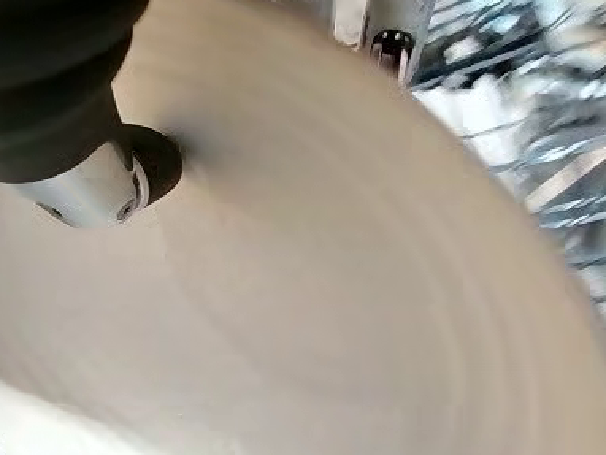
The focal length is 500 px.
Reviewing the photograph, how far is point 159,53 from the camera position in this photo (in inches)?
3.69

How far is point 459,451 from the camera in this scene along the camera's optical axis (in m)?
0.133

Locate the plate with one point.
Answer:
(276, 336)

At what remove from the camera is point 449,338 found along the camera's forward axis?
116 millimetres

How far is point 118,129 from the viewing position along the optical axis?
0.086 meters

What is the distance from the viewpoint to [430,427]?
0.137 meters

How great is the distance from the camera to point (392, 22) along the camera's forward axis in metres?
0.123

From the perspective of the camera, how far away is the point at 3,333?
0.584 ft

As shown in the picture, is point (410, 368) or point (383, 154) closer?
point (383, 154)

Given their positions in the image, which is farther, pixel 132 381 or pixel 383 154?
pixel 132 381

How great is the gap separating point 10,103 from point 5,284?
0.136 m

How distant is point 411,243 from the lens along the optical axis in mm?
103

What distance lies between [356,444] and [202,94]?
0.377 ft

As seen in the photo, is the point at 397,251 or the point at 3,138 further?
the point at 397,251

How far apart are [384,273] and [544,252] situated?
0.035 m

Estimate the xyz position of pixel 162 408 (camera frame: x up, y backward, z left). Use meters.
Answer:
(-0.067, -0.185, 0.052)

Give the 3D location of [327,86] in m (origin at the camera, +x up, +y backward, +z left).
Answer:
(0.023, -0.083, -0.004)

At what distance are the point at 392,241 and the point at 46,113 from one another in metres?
0.071
